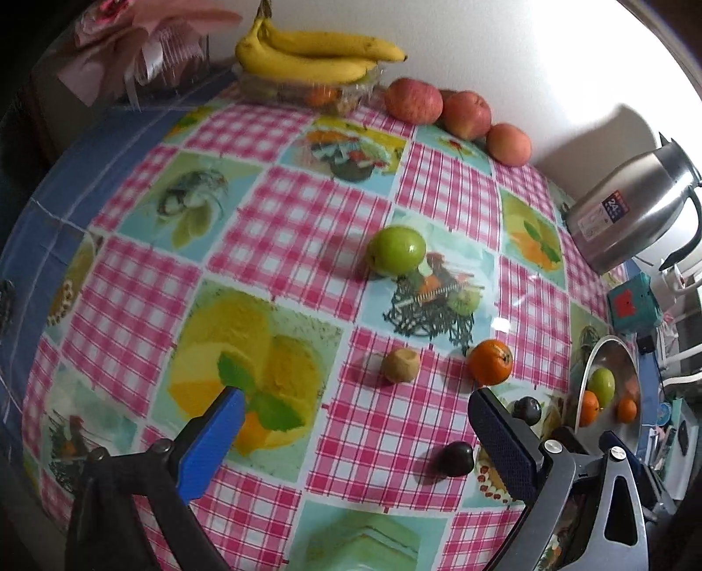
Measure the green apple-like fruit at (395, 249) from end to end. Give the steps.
Physical size ≈ 3.7 cm
Endpoints: (395, 225), (395, 276)
Size in the image = 276 − 225 = 51 px
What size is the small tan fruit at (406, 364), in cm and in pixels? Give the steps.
Physical size ≈ 2.7 cm
Endpoints: (381, 367), (420, 363)
Size in the image = √((420 − 381)² + (367 − 363)²) = 39 px
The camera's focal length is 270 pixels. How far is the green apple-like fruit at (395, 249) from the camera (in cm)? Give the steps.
Depth = focal length × physical size / size in the image = 270 × 3.7 / 51 = 19.6 cm
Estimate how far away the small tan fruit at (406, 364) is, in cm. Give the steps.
Depth = focal length × physical size / size in the image = 270 × 2.7 / 39 = 18.7 cm
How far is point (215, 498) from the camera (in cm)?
13.1
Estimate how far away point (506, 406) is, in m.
0.199
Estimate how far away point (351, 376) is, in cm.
18.3
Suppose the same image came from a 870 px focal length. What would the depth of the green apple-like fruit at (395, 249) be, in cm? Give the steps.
Depth = focal length × physical size / size in the image = 870 × 3.7 / 51 = 63.1 cm
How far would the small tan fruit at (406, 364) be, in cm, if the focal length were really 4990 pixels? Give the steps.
Depth = focal length × physical size / size in the image = 4990 × 2.7 / 39 = 345.5 cm
